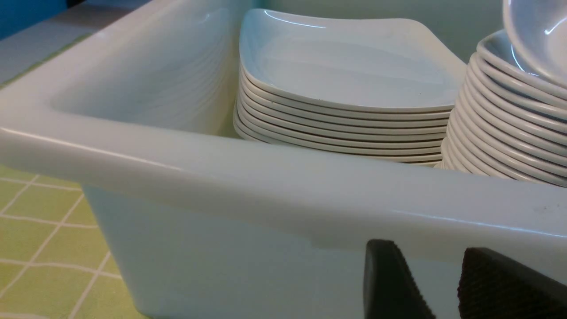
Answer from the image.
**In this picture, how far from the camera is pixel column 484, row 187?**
13.0 centimeters

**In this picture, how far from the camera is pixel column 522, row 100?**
21.8 centimeters

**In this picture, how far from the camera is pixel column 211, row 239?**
18.0 centimeters

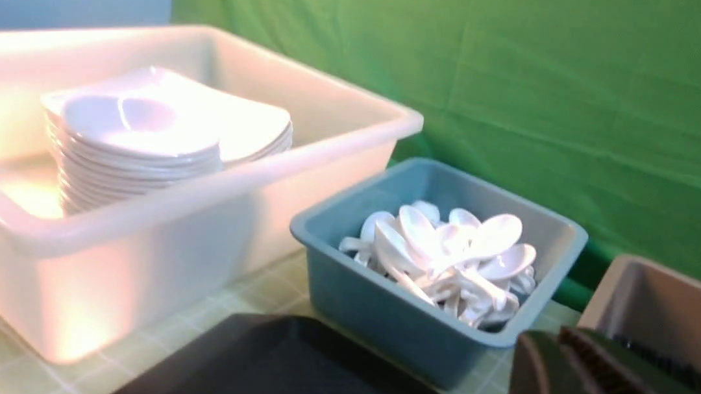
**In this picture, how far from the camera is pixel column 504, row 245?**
56.7 centimeters

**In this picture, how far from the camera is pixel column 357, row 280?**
47.6 centimeters

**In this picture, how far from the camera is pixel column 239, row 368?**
45.6 centimeters

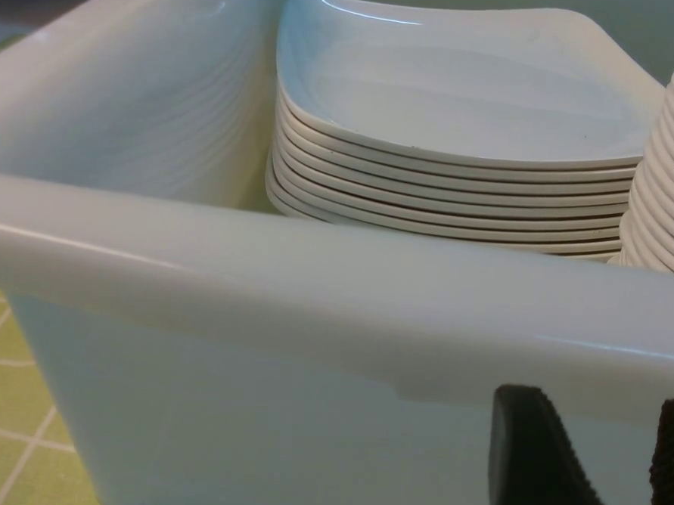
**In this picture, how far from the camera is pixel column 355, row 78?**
42.7 centimeters

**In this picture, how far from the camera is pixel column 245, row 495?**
21.9 centimeters

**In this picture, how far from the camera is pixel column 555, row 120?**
38.9 centimeters

